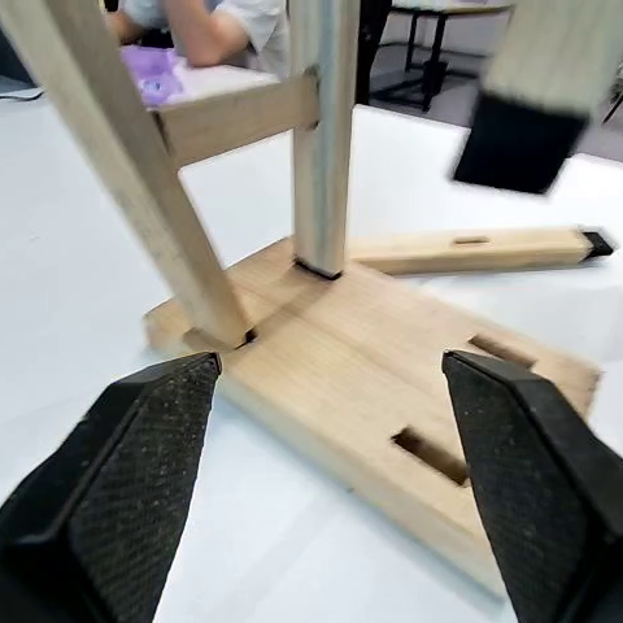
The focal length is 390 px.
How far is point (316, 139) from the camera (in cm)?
22.8
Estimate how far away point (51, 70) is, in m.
0.128
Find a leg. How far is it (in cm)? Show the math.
Position in the image: (326, 181)
Opposite edges: (293, 138), (349, 138)
Size in pixels = 349 − 293 = 56 px
Physical size ≈ 3.3 cm
Depth = focal length × physical size ÷ size in pixels = 390 × 3.3 ÷ 56 = 23.0 cm
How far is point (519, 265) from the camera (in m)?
0.336
